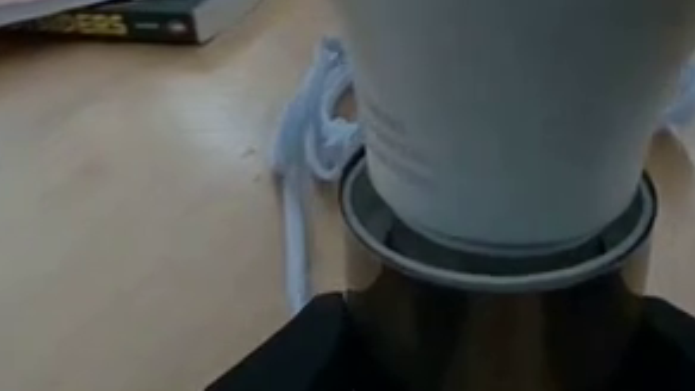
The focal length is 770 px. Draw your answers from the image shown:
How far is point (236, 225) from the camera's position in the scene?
233mm

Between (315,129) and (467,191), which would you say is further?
(315,129)

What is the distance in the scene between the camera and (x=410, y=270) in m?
0.082

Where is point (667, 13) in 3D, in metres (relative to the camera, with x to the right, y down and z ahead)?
(0.026, -0.015, 0.061)

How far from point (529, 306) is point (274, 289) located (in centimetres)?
13.3

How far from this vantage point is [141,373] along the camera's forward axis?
0.606ft

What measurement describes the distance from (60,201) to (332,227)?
0.302 feet

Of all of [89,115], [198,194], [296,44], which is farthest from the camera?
[296,44]

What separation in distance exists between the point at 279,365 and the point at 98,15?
324 millimetres

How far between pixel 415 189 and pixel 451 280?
0.033 feet

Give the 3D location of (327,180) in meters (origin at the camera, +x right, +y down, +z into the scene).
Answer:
(-0.006, -0.005, 0.246)

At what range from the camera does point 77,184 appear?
0.264 meters

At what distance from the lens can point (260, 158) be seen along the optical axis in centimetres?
26.6

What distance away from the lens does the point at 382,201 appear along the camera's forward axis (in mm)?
87

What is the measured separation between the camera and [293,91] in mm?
307

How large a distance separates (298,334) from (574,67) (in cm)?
4.5

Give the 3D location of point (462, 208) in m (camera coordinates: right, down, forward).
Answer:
(0.012, 0.001, 0.078)

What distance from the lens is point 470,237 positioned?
80 mm

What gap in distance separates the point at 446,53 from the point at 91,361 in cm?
15.1

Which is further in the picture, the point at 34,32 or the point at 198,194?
the point at 34,32

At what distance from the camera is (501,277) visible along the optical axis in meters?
0.079

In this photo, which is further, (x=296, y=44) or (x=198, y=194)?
(x=296, y=44)

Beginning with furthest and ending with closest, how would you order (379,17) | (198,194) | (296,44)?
(296,44) → (198,194) → (379,17)
